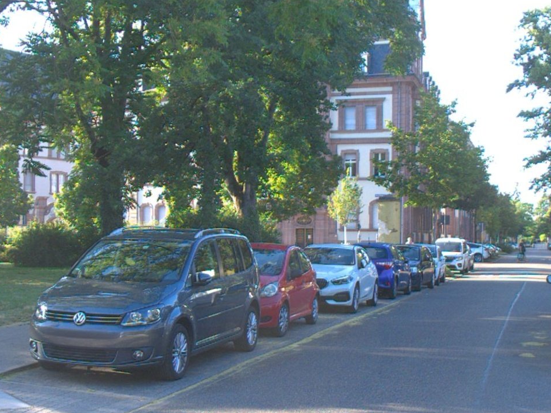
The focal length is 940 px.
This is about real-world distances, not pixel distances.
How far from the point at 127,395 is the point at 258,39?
1995cm

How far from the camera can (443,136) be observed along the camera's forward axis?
43.8 meters

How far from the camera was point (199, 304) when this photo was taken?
35.9 feet

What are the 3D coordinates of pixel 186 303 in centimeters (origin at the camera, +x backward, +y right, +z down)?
(-1076, -104, 108)

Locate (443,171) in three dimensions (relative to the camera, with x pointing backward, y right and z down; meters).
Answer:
(-44.92, 7.95, -1.58)

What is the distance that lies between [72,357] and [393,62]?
38122 millimetres

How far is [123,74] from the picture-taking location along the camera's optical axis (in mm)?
33006

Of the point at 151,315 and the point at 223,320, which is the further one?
the point at 223,320

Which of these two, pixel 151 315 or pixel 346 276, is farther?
pixel 346 276

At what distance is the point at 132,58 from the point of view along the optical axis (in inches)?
1328

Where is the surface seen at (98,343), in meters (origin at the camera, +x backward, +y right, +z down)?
(-9.94, -1.90, 1.41)

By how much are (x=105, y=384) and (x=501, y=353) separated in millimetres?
5759

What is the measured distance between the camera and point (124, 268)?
12563mm

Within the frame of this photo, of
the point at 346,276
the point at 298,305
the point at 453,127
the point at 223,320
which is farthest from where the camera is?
the point at 453,127

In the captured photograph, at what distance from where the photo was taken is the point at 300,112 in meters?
29.8

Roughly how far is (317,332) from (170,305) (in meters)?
6.19

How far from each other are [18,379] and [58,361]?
0.52 m

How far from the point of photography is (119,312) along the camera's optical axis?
1002 cm

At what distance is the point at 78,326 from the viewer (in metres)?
10.0

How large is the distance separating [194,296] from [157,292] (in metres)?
0.68

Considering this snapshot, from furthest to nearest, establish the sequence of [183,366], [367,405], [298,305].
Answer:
[298,305], [183,366], [367,405]

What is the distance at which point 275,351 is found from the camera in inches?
530
